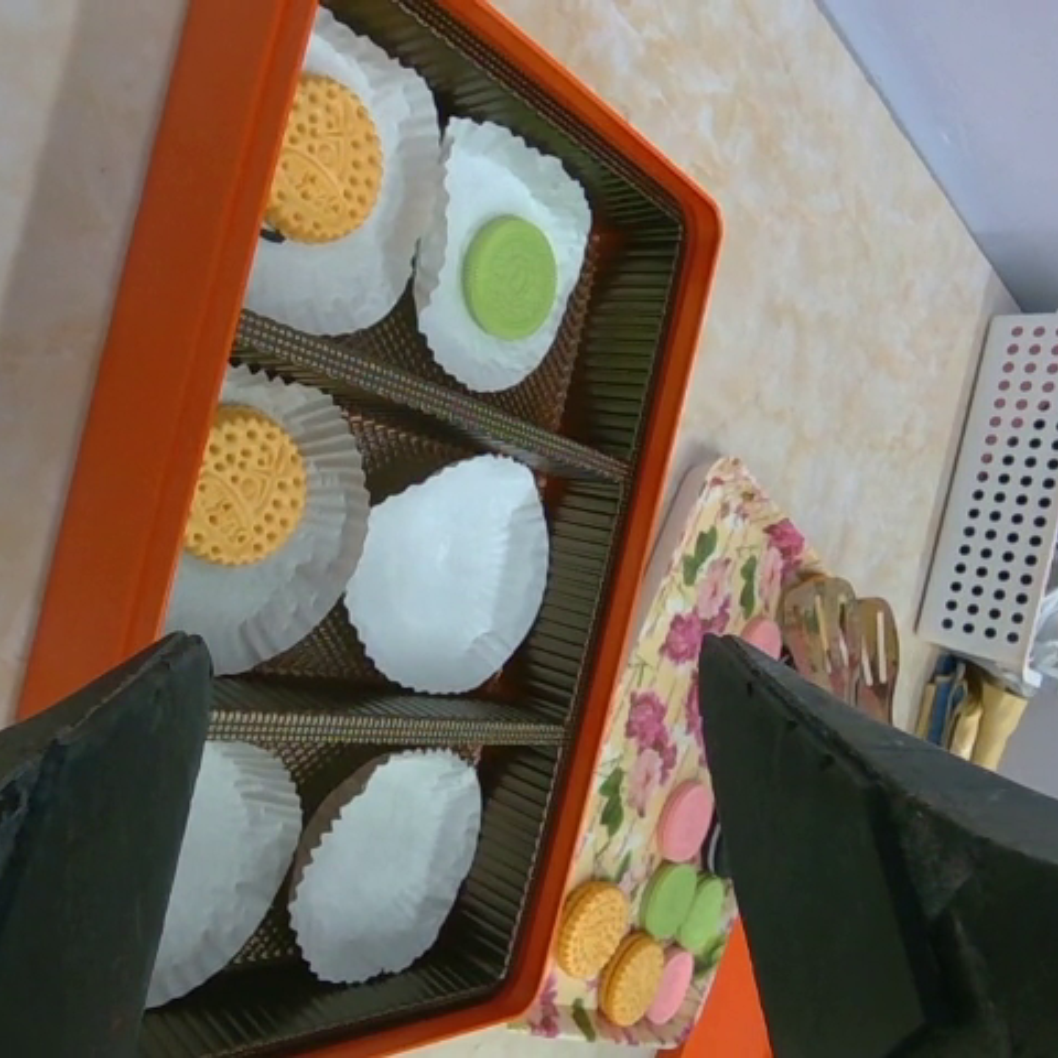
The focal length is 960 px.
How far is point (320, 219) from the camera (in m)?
0.293
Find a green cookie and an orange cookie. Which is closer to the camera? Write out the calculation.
Green cookie: at (508, 265), depth: about 35.6 cm
Orange cookie: at (594, 926), depth: about 46.9 cm
Compare the depths: 35.6 < 46.9
Closer: green cookie
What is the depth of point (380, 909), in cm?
35.9
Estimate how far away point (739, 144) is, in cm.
47.1
